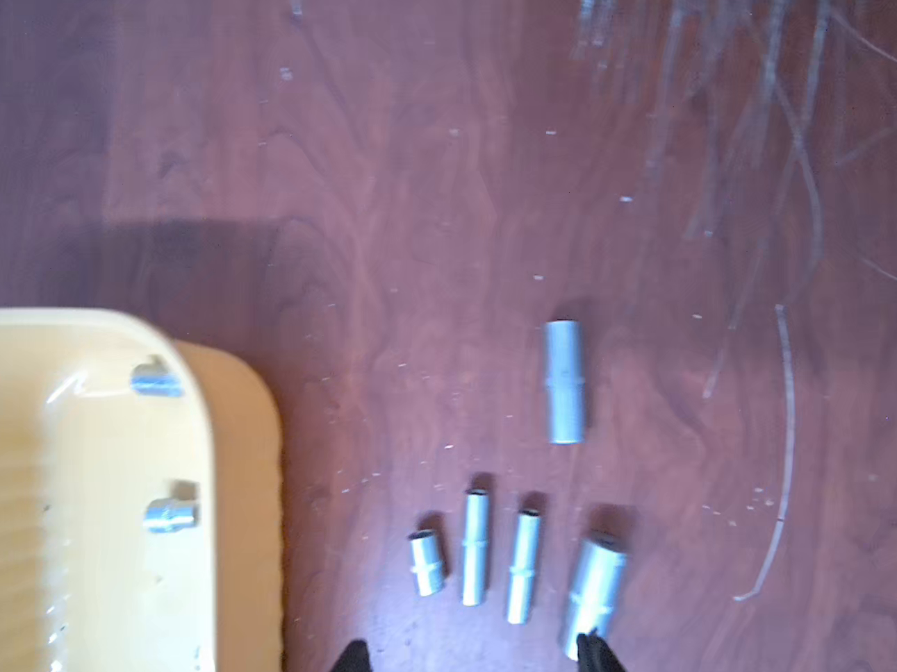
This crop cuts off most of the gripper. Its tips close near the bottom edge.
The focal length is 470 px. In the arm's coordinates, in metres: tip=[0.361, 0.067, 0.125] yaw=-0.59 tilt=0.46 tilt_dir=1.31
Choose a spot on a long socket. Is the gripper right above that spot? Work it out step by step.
Long socket: pixel (476, 500)
Going straight down, the gripper lands at: (524, 524)
Gap right in the picture ~ -0.021 m
Gap up in the picture ~ 0.009 m
Picture right, in the arm's axes = (cos(yaw), sin(yaw)) = (cos(-0.59), sin(-0.59)) = (0.831, -0.556)
Picture up, in the arm's axes = (-sin(yaw), cos(yaw)) = (0.556, 0.831)
Move = gap right * picture right + gap up * picture up = -0.021 * (0.831, -0.556) + 0.009 * (0.556, 0.831) = (-0.012, 0.019) m
Target = tip + move = (0.361, 0.067) + (-0.012, 0.019) = (0.349, 0.086) m
Distance to move = sqrt((-0.012)**2 + 0.019**2) = 0.022 m
Lined up (within 0.02 m)? 0.022 >= 0.02, so no
